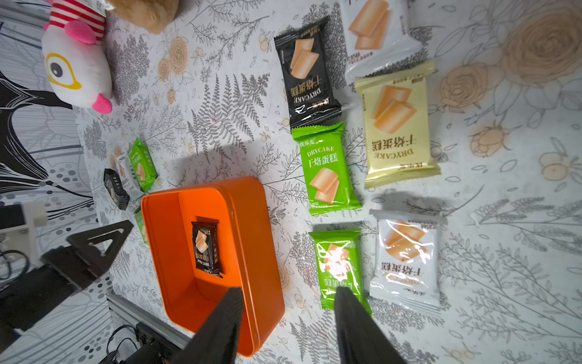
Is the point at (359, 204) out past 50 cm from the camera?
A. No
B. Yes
A. No
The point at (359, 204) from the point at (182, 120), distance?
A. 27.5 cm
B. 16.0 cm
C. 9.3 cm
A. 27.5 cm
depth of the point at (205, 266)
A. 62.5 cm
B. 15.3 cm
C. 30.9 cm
C. 30.9 cm
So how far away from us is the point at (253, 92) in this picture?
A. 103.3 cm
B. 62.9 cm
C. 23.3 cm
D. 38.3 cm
C. 23.3 cm
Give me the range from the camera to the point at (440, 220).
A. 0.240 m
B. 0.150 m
B. 0.150 m
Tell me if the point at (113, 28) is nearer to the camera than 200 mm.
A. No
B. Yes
A. No
